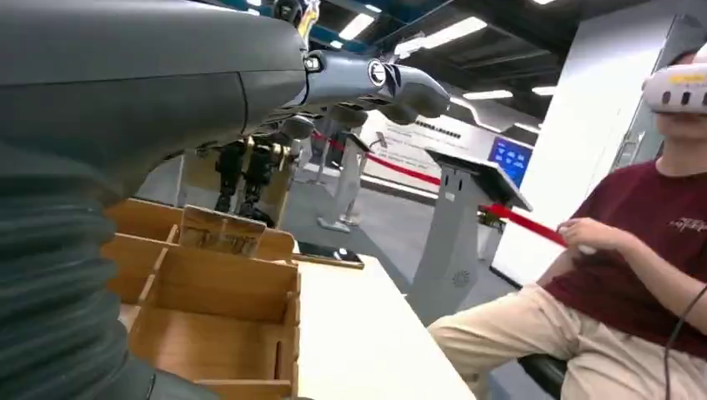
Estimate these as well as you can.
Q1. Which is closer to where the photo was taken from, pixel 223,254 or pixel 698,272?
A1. pixel 223,254

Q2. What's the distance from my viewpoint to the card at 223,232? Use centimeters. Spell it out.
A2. twenty-five centimetres

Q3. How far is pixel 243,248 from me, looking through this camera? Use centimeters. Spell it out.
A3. twenty-seven centimetres

